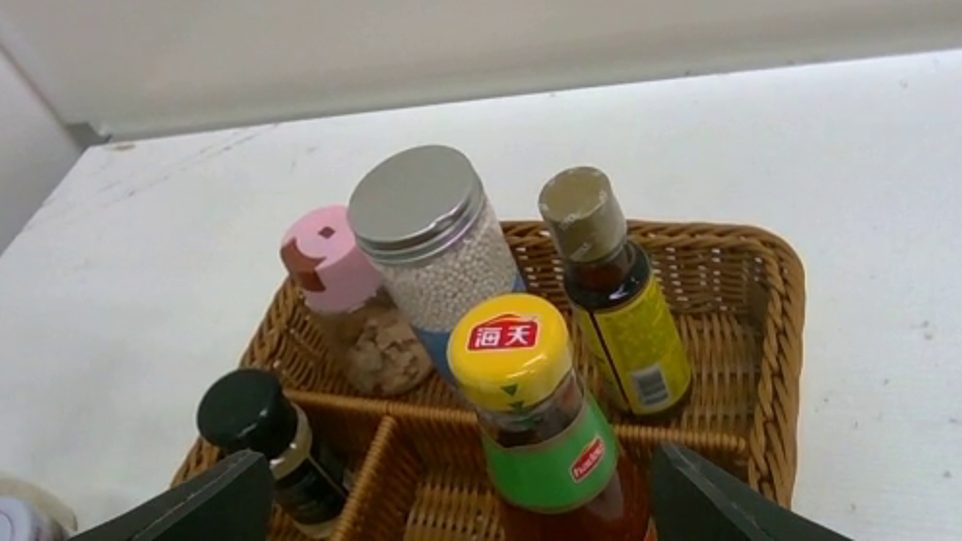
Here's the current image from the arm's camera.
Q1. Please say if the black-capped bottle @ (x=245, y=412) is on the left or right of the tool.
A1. The answer is left.

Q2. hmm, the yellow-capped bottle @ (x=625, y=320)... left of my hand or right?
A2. Right.

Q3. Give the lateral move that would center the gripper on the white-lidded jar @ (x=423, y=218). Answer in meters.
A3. Should be 0.018m to the left.

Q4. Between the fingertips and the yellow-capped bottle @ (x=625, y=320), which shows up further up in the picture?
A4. The yellow-capped bottle @ (x=625, y=320) is further up in the picture.

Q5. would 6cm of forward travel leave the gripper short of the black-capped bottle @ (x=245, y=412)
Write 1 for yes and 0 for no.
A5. 1

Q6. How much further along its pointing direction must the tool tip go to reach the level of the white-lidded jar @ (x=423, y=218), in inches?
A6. 6.4in in the pointing direction.

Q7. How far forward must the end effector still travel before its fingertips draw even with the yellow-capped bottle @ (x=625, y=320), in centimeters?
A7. 13.9cm in the pointing direction.

